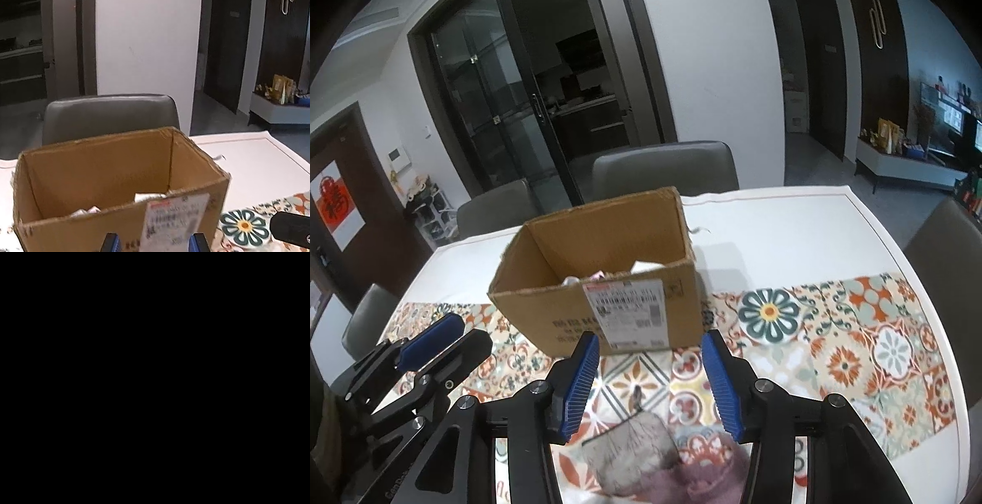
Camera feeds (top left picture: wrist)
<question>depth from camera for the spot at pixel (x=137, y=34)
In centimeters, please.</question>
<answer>131.5 cm from the camera.</answer>
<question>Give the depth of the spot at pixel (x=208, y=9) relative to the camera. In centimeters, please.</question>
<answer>The spot at pixel (x=208, y=9) sits about 330.8 cm away.</answer>
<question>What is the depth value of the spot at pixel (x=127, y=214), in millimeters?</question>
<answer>225 mm or so.</answer>
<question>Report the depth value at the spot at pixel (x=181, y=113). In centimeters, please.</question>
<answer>The camera is 159.1 cm from the spot at pixel (x=181, y=113).</answer>
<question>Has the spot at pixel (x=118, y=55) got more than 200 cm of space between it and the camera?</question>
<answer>No.</answer>
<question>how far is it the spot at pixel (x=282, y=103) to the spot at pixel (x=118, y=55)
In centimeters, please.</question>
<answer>roughly 173.6 cm</answer>
